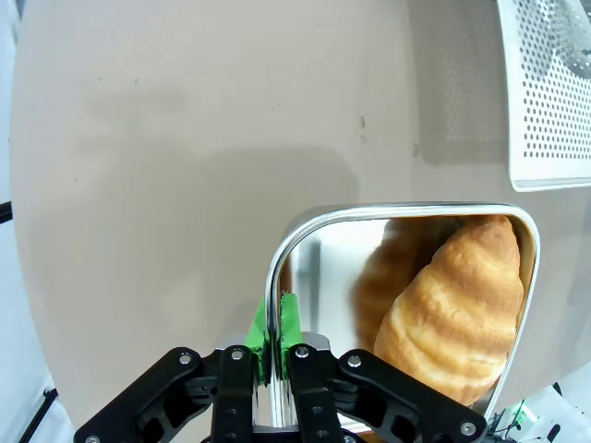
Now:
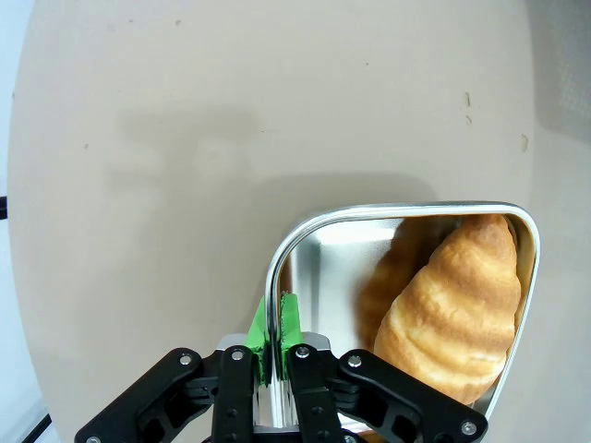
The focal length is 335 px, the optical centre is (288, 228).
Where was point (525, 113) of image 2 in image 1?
[416, 126]
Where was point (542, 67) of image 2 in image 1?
[436, 84]
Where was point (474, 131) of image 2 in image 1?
[367, 147]
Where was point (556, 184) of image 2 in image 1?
[448, 179]
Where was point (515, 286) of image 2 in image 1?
moved
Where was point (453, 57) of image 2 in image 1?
[351, 90]
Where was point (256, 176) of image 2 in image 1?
[202, 196]
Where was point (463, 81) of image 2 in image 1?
[358, 108]
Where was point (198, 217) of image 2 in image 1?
[164, 227]
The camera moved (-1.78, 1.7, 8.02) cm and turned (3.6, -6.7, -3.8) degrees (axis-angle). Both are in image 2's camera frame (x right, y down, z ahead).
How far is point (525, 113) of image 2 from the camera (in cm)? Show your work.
In image 1: (416, 126)
Lens distortion: too large to triangulate
Depth by eye ≈ 19.2 cm
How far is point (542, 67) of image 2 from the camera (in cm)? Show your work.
In image 1: (436, 84)
Lens distortion: too large to triangulate
Depth by eye ≈ 18.6 cm
